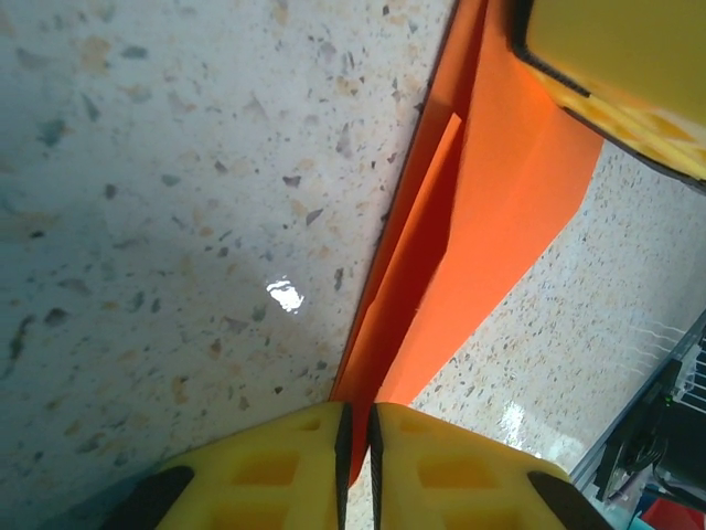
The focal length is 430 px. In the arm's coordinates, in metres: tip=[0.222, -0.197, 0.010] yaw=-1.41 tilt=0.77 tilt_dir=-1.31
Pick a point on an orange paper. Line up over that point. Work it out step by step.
Orange paper: at (496, 210)
Going straight down, the gripper lands at: (354, 418)
Error right in the picture: about 0.049 m
Error up in the picture: about 0.038 m
Picture right, in the arm's axes = (cos(yaw), sin(yaw)) = (cos(-1.41), sin(-1.41)) = (0.160, -0.987)
Picture up, in the arm's axes = (-sin(yaw), cos(yaw)) = (0.987, 0.160)
Move = error right * picture right + error up * picture up = 0.049 * (0.160, -0.987) + 0.038 * (0.987, 0.160) = (0.045, -0.042) m
Target = tip + move = (0.222, -0.197) + (0.045, -0.042) = (0.267, -0.239) m
Distance to move = sqrt(0.045^2 + (-0.042)^2) = 0.062 m
Lined up before moving (within 0.02 m)? 0.062 >= 0.02, so no
